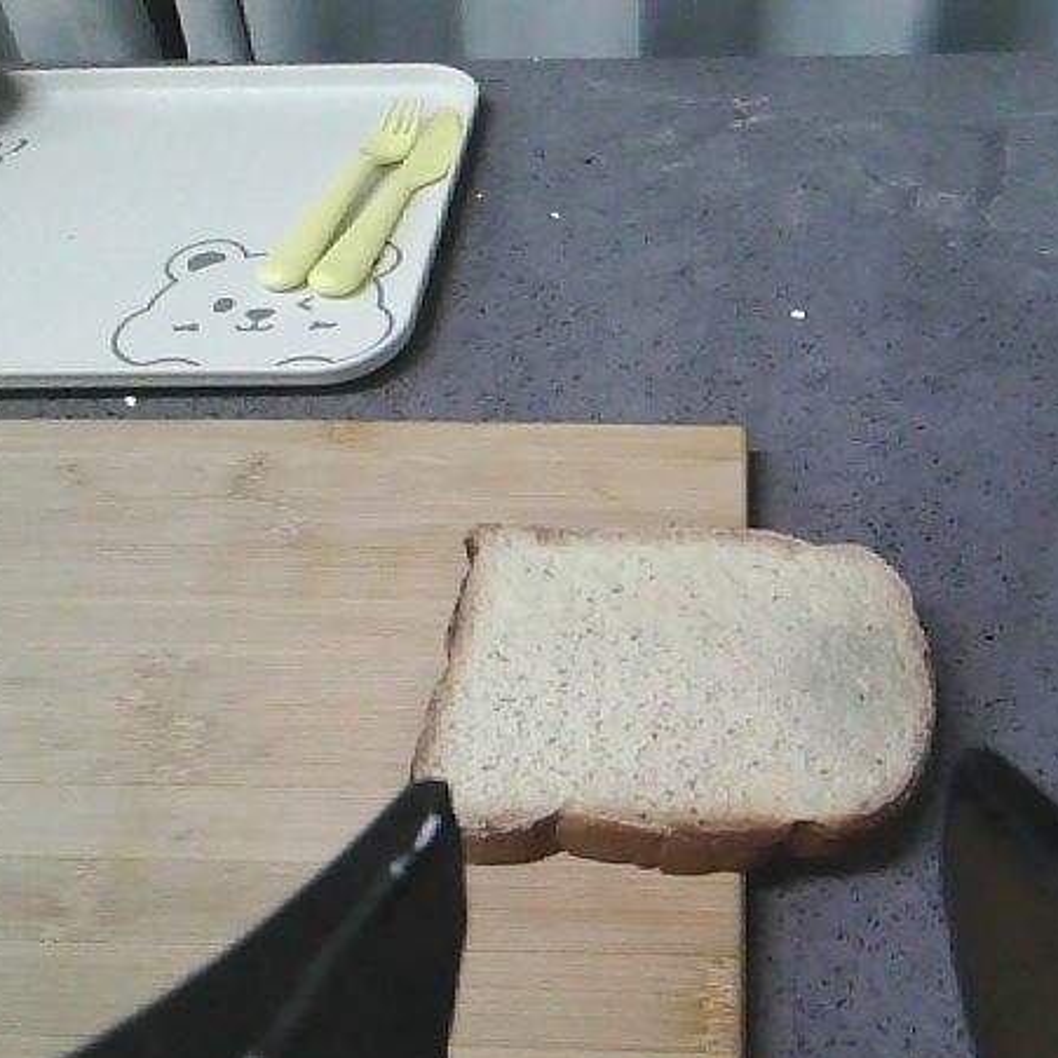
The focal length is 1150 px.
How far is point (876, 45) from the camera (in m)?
0.68
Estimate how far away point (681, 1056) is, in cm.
26.7
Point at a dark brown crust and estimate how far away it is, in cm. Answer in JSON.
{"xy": [714, 845], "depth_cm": 28.9}
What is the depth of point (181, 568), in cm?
37.4
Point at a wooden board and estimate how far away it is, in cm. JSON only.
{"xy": [198, 608], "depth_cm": 36.3}
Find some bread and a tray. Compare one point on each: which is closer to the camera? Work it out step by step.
Bread: pixel (679, 697), depth ≈ 31.5 cm
Tray: pixel (120, 200), depth ≈ 55.6 cm
Depths: 31.5 < 55.6
Answer: bread
